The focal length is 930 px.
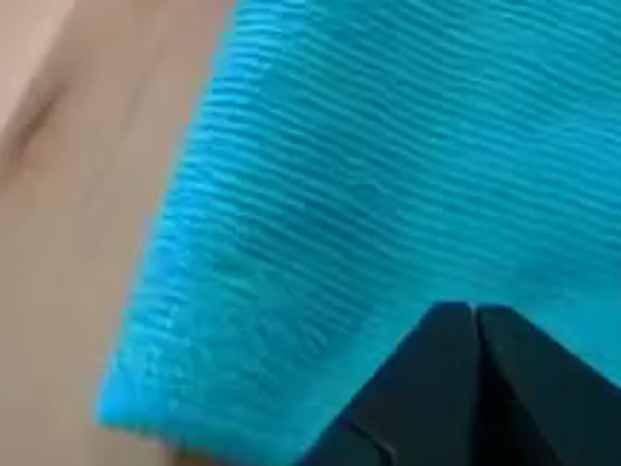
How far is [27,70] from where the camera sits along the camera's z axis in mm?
151

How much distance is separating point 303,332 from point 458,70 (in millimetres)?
45

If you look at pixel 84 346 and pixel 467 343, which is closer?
pixel 467 343

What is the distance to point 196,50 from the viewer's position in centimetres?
15.3

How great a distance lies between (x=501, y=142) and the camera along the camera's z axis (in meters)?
0.13

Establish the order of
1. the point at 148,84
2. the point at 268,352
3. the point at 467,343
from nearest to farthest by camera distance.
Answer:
the point at 467,343 < the point at 268,352 < the point at 148,84

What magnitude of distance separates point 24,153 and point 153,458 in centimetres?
5.0

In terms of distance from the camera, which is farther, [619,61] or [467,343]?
[619,61]

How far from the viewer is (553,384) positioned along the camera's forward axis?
0.08m

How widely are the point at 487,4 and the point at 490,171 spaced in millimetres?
28

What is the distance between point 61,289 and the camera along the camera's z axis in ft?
0.46

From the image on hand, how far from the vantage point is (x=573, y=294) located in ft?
0.42

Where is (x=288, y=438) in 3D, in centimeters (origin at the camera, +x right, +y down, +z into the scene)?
(-0.2, 2.6, 12.1)

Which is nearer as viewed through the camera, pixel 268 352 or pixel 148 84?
pixel 268 352

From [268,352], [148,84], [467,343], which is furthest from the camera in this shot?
[148,84]

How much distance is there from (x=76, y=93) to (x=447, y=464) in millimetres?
102

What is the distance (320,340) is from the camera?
12.3cm

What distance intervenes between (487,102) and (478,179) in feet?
0.04

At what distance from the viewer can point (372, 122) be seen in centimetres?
13.2

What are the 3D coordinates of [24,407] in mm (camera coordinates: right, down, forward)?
(-40, 24, 136)

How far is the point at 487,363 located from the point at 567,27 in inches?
2.81

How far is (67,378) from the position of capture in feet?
0.45

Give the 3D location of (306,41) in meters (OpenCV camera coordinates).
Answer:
(0.000, -0.028, 0.134)
